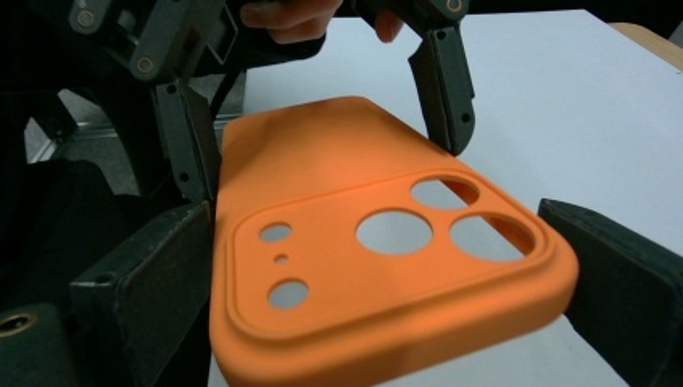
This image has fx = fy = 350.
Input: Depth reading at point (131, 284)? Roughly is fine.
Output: ~67 millimeters
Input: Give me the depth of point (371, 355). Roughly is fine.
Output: ~51 millimeters
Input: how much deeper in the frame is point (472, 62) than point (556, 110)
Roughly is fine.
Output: ~69 millimeters
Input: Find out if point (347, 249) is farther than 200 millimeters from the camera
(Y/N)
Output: N
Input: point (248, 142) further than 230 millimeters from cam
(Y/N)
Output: N
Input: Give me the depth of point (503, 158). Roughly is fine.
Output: ~300 millimeters
